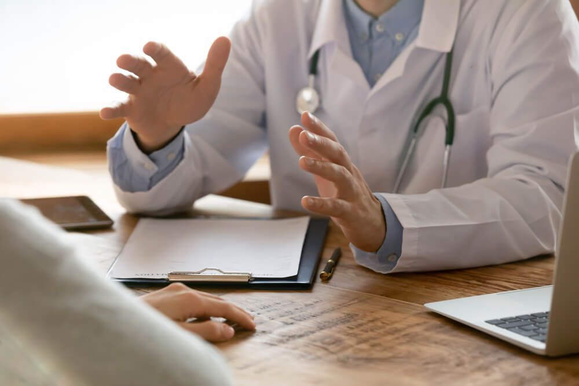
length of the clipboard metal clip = 0.09 m.
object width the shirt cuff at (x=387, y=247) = 0.07 m.
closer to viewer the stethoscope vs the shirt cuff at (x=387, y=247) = The shirt cuff.
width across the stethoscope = 0.21 m.
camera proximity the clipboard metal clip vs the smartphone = The clipboard metal clip.
